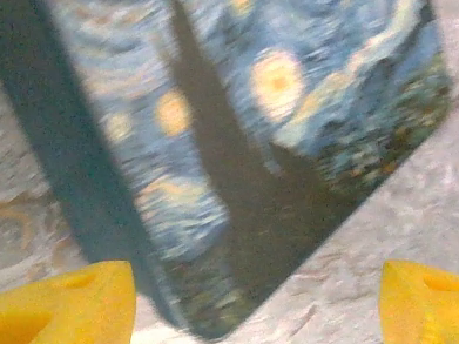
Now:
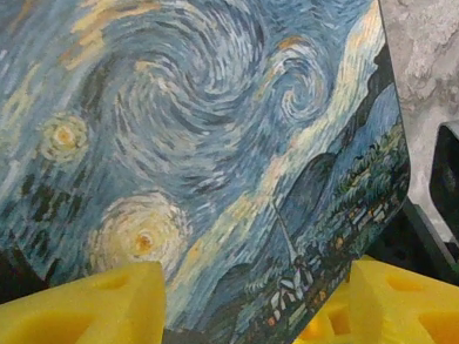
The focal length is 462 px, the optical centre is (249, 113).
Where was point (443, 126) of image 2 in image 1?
moved
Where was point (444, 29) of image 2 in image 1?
out of view
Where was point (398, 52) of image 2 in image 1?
hidden
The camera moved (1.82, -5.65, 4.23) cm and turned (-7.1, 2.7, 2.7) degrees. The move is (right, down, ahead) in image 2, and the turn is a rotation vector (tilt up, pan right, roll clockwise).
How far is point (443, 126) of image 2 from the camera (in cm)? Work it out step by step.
Same point in image 1: it moved, so can't triangulate
Depth by eye ≈ 16.4 cm
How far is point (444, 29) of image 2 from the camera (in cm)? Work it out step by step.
Same point in image 1: out of view, so can't triangulate
Depth by eye ≈ 36.9 cm
